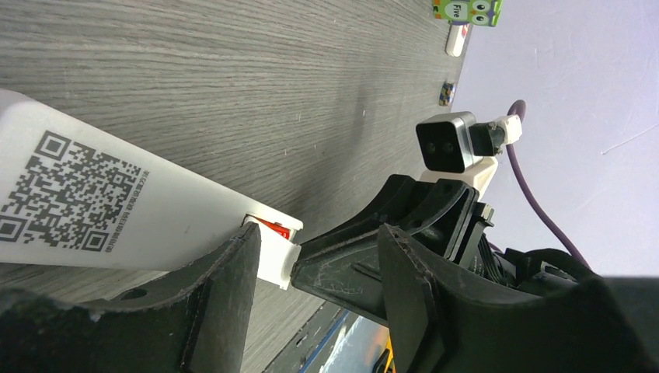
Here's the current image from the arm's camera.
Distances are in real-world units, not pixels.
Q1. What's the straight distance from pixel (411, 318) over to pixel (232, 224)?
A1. 8.0 cm.

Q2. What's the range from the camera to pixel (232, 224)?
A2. 13.8 cm.

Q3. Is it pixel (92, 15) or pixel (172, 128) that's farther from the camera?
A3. Pixel (172, 128).

